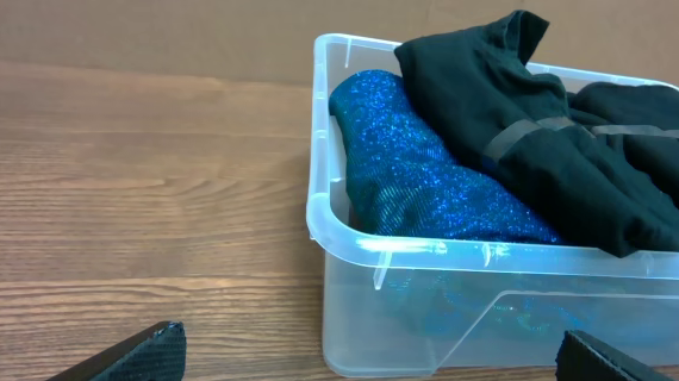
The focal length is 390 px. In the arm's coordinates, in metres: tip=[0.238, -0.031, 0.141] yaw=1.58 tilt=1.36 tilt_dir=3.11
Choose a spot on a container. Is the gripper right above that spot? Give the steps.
Container: at (437, 303)
Going straight down, the gripper lands: below the image
Offset right in the image ≈ 0.046 m
Offset up in the image ≈ 0.068 m
Image right, in the arm's axes = (cos(yaw), sin(yaw)) = (cos(1.58), sin(1.58)) = (-0.009, 1.000)
Image up, in the arm's axes = (-sin(yaw), cos(yaw)) = (-1.000, -0.009)
Move = offset right × image right + offset up × image up = 0.046 × (-0.009, 1.000) + 0.068 × (-1.000, -0.009) = (-0.068, 0.045) m
New position = tip + move = (0.238, -0.031) + (-0.068, 0.045) = (0.170, 0.014) m
Length of the move = √((-0.068)² + 0.045²) = 0.082 m
Lined up (within 0.02 m)? 0.082 ≥ 0.02, so no
